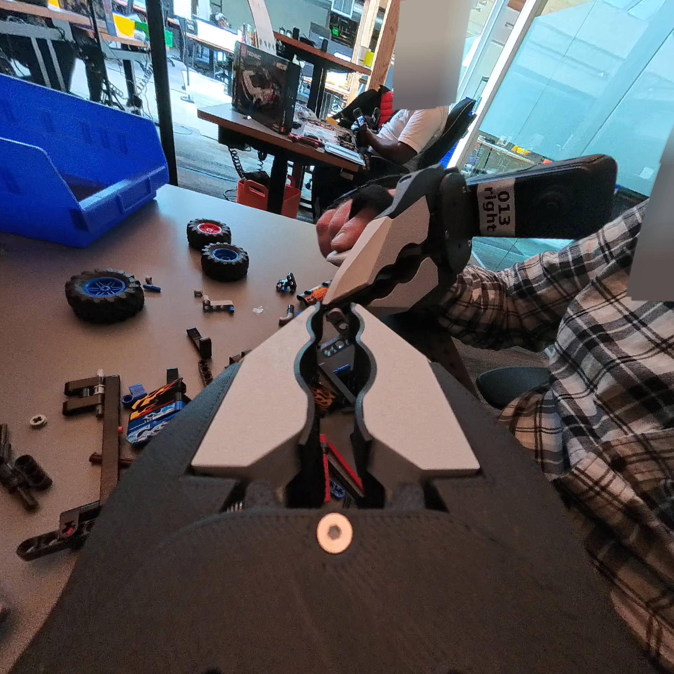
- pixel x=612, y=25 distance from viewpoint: 8.3 feet
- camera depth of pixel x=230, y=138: 4.6 feet
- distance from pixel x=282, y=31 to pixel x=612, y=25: 12.4 feet
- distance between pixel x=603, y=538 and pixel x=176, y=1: 20.0 feet
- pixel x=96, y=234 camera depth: 1.1 feet
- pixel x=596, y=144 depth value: 8.7 feet
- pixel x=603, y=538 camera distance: 0.7 feet
